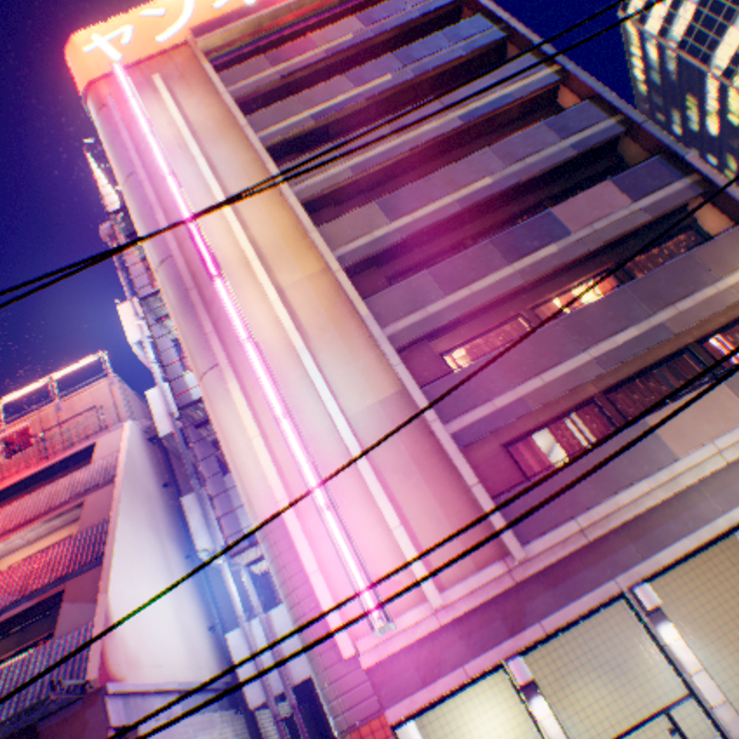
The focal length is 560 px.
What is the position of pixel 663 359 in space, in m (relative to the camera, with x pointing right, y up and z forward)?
(7.75, 0.31, 15.14)

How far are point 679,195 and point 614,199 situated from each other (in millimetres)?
1675

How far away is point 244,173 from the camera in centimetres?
1852

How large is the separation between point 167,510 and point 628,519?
48.6 feet

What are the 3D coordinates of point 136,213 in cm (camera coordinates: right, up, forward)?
(-797, 537, 1851)

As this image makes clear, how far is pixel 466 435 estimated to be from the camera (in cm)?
1311

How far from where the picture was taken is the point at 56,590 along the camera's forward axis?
1375cm

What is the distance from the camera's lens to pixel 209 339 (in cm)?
1502

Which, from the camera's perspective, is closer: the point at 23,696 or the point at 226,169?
the point at 23,696

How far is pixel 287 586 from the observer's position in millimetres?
12256

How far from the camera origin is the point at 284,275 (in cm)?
1621

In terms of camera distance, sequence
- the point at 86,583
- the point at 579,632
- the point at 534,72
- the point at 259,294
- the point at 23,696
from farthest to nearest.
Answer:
1. the point at 534,72
2. the point at 579,632
3. the point at 259,294
4. the point at 86,583
5. the point at 23,696

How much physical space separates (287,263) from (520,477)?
8822 mm

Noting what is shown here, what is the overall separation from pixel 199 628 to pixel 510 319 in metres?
13.3

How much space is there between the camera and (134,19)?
23.9 metres

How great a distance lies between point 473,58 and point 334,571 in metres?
18.7

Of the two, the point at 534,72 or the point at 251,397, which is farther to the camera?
the point at 534,72

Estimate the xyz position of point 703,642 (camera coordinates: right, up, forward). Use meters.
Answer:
(9.96, -8.14, 17.34)

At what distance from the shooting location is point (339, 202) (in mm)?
18957

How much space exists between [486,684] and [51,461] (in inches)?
660

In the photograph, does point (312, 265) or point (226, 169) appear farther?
point (226, 169)

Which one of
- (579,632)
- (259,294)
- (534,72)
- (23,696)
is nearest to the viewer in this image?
(23,696)

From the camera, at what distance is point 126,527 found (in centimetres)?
1541
